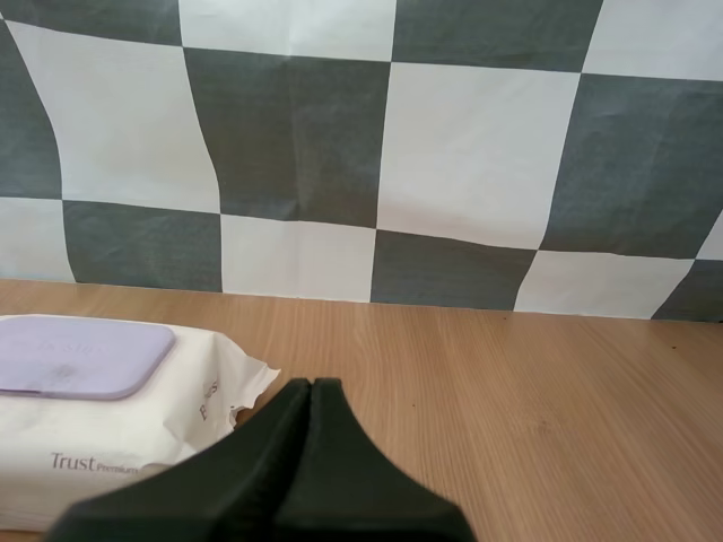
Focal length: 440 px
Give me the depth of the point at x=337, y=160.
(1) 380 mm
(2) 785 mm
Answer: 1
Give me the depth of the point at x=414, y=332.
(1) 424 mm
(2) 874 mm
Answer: 1
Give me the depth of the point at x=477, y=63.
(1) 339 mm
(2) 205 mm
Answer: 1
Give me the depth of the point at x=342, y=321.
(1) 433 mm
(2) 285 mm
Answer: 1
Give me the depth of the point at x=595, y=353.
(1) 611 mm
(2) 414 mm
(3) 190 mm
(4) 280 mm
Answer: 2
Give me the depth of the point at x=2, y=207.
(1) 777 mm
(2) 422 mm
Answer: 2
